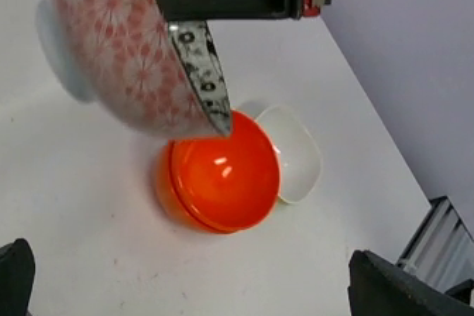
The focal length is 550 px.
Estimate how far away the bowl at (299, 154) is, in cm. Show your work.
Real span ≈ 11.0 cm
Opposite edges: (278, 106), (306, 196)
Span in the image = √((306 - 278)² + (196 - 106)²) = 94 px
Distance from the camera = focal length · real span / span in the image = 550 · 11.0 / 94 = 64.4 cm
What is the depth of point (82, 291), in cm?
46.9
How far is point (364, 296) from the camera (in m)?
0.134
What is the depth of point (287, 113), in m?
0.643
